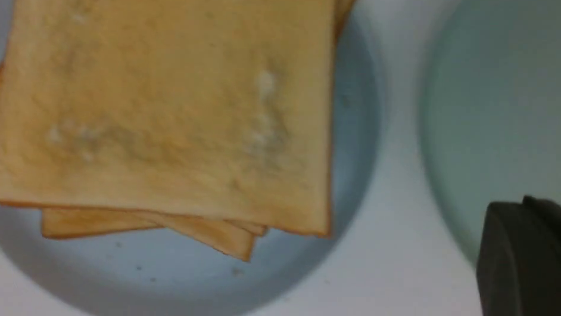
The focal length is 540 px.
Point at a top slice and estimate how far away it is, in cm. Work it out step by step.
Pixel: (165, 65)
Edge pixels: (8, 43), (331, 76)
Size in the image = √((331 − 8)² + (76 − 43)²) = 325 px
True size ≈ 12.7 cm
Depth = focal length × true size ÷ size in the image = 540 × 12.7 ÷ 325 = 21.1 cm
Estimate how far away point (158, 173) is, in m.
0.21
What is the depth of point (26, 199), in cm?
19.9
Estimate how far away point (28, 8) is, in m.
0.21
